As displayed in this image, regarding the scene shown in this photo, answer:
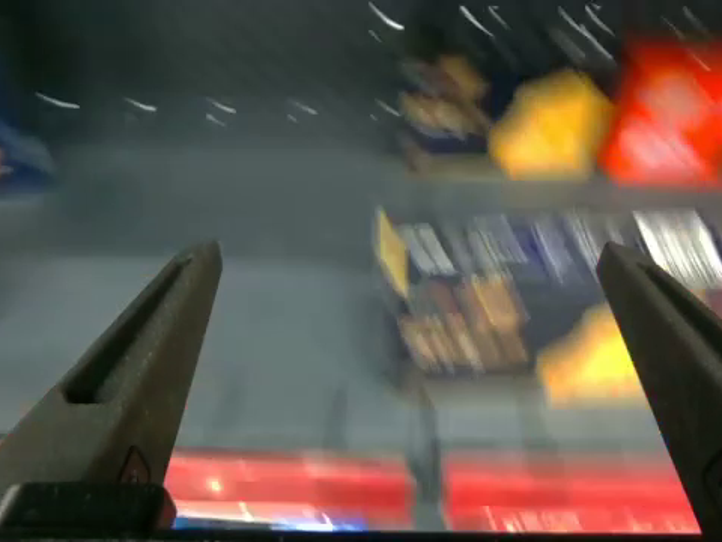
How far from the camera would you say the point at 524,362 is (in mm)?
265

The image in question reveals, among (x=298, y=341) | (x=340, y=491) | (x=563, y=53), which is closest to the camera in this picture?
(x=340, y=491)

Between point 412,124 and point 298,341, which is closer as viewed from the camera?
point 298,341

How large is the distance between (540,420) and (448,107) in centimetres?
26.5

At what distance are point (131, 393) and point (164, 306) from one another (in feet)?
0.076

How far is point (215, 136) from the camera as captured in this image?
19.00 inches

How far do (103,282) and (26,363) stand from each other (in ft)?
0.243

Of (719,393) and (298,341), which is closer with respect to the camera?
(719,393)

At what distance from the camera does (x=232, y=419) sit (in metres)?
0.293

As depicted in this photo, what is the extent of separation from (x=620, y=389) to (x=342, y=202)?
0.825 ft

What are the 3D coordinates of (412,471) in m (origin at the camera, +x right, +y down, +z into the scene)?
(0.029, 0.111, 0.268)

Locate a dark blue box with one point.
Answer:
(501, 301)

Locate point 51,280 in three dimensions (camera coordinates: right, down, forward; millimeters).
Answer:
(-234, 8, 376)

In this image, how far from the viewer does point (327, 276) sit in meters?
0.363

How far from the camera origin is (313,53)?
443mm

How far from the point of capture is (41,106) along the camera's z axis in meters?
0.481

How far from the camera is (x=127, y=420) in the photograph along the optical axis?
0.076 meters

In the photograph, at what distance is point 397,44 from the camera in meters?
0.424
